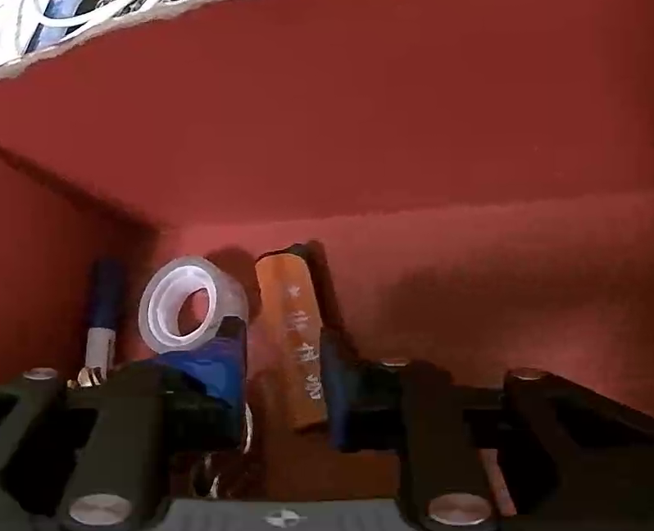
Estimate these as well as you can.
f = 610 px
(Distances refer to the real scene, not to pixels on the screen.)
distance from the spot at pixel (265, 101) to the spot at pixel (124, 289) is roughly 146 mm
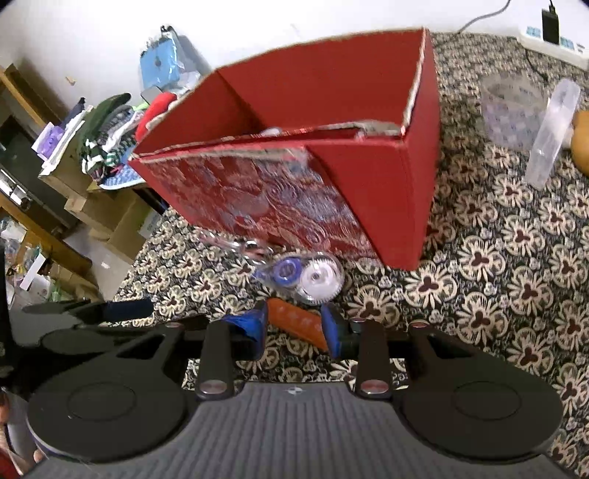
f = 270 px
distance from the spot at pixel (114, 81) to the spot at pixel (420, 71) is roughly 1473 mm
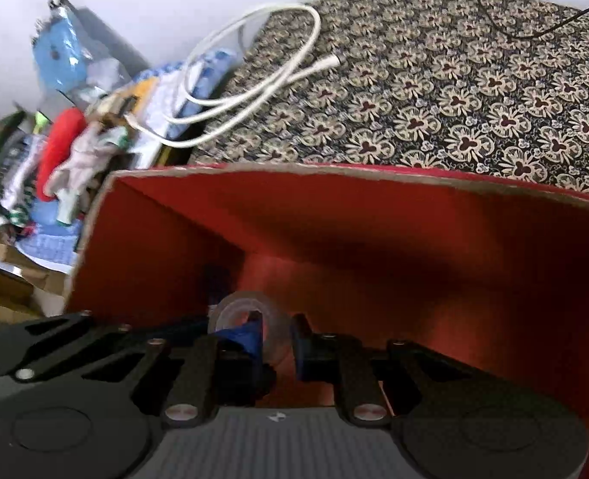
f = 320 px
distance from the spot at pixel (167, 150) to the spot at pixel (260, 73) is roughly 162 mm
